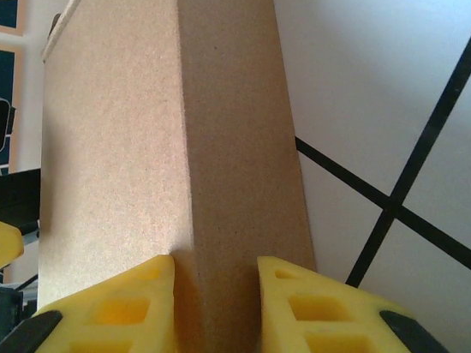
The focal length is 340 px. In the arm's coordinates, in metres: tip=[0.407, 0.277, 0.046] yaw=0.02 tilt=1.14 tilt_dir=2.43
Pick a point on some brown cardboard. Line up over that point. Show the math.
Brown cardboard: at (170, 153)
Where the gripper would land: (220, 275)
Offset right in the picture ≈ -0.009 m
Offset up in the picture ≈ 0.035 m
Picture right, in the arm's axes = (cos(yaw), sin(yaw)) = (cos(0.02), sin(0.02)) = (1.000, 0.020)
Picture up, in the arm's axes = (-sin(yaw), cos(yaw)) = (-0.020, 1.000)
Move = offset right × picture right + offset up × picture up = -0.009 × (1.000, 0.020) + 0.035 × (-0.020, 1.000) = (-0.010, 0.035) m
Target = tip + move = (0.407, 0.277) + (-0.010, 0.035) = (0.397, 0.312) m
Length of the move = √((-0.010)² + 0.035²) = 0.036 m
Lined up before the move (within 0.02 m)? 0.036 ≥ 0.02, so no
